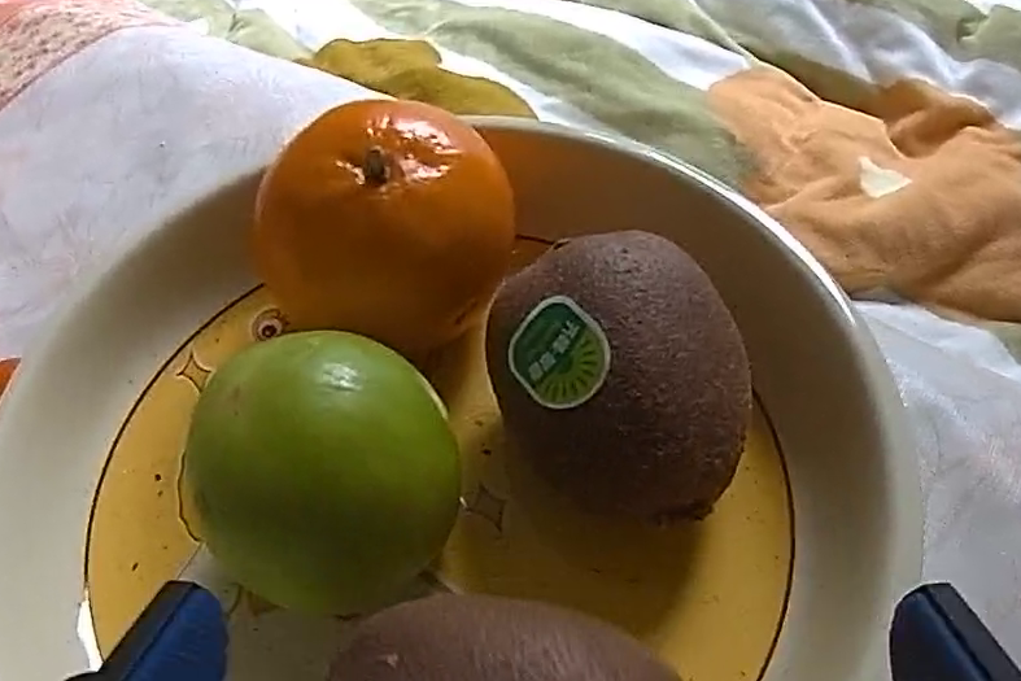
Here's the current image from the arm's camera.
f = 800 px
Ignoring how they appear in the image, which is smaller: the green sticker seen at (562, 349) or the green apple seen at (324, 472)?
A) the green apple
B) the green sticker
B)
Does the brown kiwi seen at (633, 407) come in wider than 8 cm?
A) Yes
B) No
B)
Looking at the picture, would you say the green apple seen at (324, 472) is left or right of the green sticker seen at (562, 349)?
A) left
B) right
A)
